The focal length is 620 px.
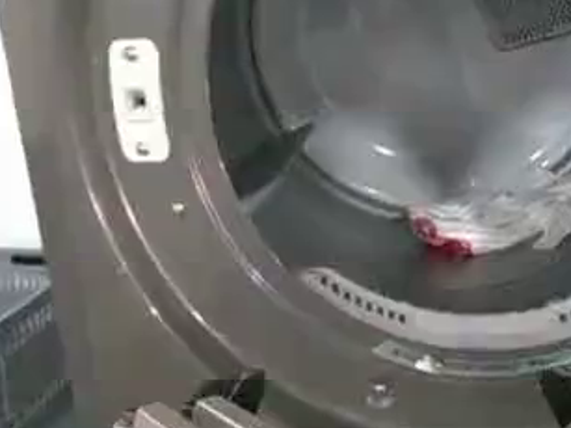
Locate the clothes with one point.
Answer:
(499, 222)

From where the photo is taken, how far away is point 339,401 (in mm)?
247

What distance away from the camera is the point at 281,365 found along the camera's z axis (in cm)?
24.9

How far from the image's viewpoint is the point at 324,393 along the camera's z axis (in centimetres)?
24.8

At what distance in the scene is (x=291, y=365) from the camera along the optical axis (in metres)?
0.249
